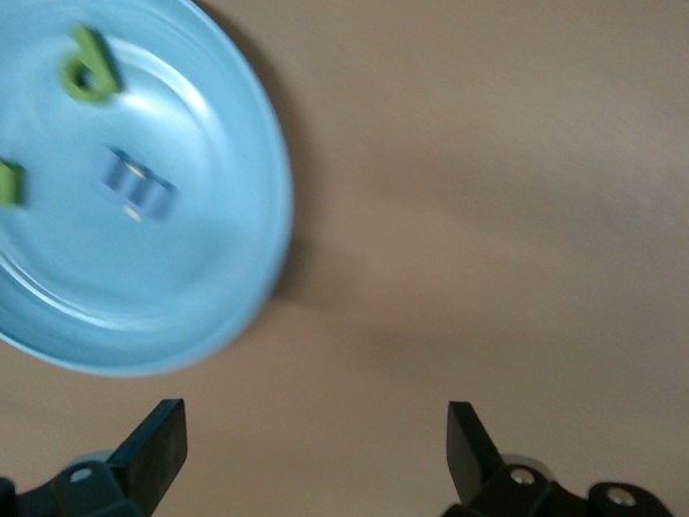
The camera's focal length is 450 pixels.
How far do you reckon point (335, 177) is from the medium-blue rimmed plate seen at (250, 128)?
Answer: 4.7cm
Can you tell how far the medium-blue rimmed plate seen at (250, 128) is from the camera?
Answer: 21.0cm
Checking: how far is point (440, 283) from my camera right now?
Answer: 24.0cm
